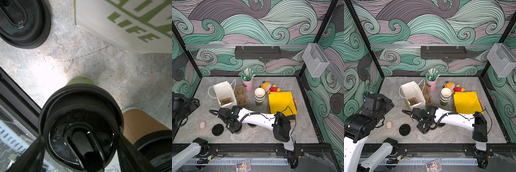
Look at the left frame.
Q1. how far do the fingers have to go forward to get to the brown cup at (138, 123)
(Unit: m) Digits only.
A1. 0.055

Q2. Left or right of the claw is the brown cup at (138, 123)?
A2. right

